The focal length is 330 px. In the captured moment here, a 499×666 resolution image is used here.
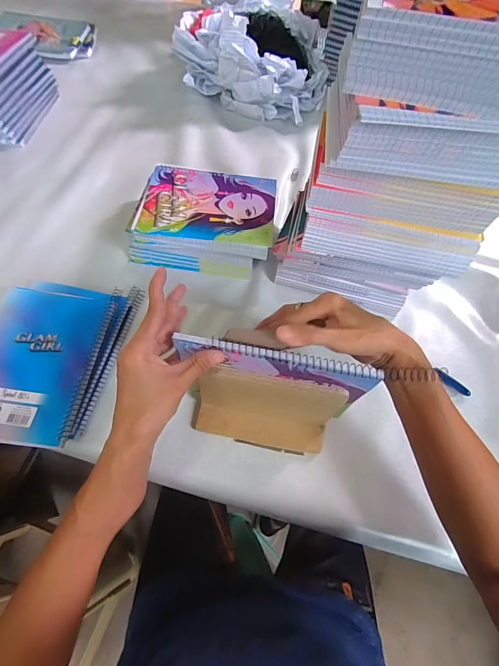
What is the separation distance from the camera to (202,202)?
50.6cm

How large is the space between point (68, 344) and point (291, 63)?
0.711 meters

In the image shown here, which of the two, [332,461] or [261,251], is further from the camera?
[261,251]

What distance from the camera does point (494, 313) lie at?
0.547m

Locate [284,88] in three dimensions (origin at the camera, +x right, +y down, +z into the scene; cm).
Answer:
(7.6, -53.4, 72.0)

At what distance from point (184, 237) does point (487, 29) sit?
0.364m

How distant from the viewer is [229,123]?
2.427 ft

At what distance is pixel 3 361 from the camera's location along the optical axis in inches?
16.24

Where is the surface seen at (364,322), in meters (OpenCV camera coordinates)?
(0.108, -0.010, 0.312)

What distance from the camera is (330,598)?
47.3 centimetres

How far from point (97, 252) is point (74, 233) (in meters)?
0.059

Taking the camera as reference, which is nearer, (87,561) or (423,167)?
(87,561)

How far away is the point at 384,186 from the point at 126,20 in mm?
1106

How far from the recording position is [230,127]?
73.6 cm

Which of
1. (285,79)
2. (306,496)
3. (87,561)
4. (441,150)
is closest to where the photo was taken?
(87,561)

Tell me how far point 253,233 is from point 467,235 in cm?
26.4

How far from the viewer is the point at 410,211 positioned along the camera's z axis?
1.191 ft

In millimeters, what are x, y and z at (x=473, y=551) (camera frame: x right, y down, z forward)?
(200, 195, 301)

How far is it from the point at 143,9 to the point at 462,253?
125.2cm

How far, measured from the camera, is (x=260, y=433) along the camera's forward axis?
1.354 feet

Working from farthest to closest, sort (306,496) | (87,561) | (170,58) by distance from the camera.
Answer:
(170,58) > (306,496) > (87,561)

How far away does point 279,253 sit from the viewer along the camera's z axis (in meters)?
0.504
